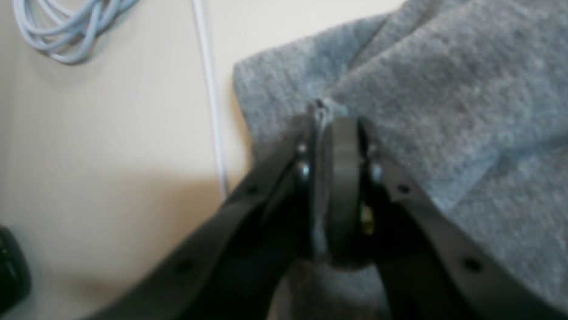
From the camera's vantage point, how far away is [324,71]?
0.136 m

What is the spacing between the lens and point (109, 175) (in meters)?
0.216

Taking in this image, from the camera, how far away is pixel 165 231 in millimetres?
200

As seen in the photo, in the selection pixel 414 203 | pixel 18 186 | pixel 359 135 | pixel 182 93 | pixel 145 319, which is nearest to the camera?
pixel 145 319

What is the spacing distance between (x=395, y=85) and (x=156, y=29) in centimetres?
14.0

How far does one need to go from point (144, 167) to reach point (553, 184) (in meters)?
0.200

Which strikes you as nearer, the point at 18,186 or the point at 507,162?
the point at 507,162

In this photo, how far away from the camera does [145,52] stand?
197 millimetres

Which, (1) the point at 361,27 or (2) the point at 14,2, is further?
(2) the point at 14,2

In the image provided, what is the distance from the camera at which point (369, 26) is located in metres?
0.137

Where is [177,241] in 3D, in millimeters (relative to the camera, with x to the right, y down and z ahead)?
(-58, 45, 196)

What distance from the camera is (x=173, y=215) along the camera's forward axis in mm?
196

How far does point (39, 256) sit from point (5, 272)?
19mm

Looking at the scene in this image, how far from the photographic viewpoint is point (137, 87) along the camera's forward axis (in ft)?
0.659

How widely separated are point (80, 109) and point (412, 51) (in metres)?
0.202

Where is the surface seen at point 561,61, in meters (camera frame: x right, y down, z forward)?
(0.097, -0.034, 0.102)

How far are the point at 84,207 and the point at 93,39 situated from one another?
4.05 inches

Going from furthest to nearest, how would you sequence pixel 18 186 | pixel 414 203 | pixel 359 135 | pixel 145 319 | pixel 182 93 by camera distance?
pixel 18 186, pixel 182 93, pixel 359 135, pixel 414 203, pixel 145 319

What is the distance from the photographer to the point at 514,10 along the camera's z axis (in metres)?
0.108

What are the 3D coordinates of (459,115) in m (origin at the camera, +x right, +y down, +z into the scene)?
(0.062, -0.016, 0.109)

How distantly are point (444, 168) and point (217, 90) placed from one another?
0.120 meters

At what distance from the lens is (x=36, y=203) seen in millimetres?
249
